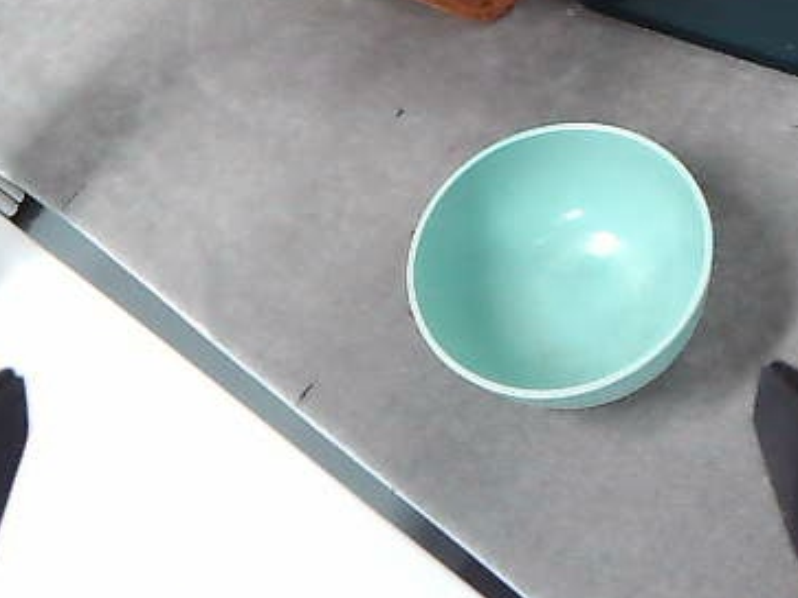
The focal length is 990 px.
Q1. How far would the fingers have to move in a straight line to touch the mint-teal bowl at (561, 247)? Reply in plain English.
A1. The fingertips are 0.325 meters from the mint-teal bowl at (561, 247).

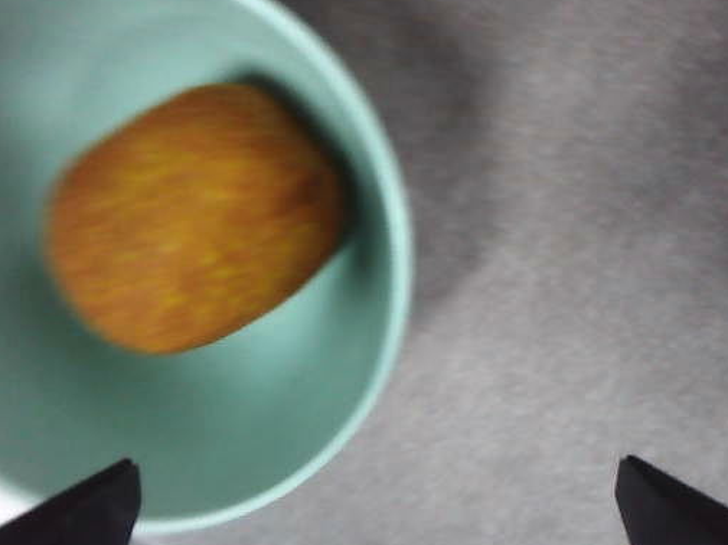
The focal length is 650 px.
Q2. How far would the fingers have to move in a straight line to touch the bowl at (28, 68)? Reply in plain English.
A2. The fingertips are 0.122 meters from the bowl at (28, 68).

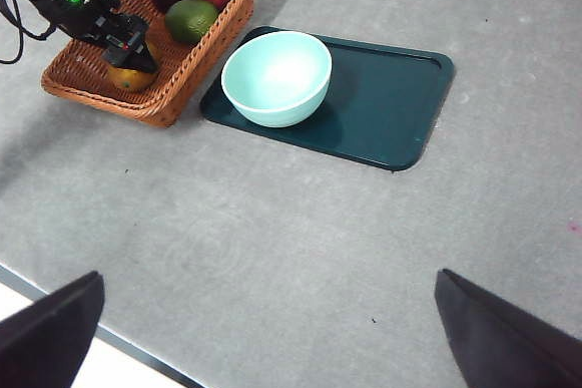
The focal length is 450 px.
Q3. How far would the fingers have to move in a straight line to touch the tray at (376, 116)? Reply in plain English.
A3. The fingertips are 0.395 meters from the tray at (376, 116).

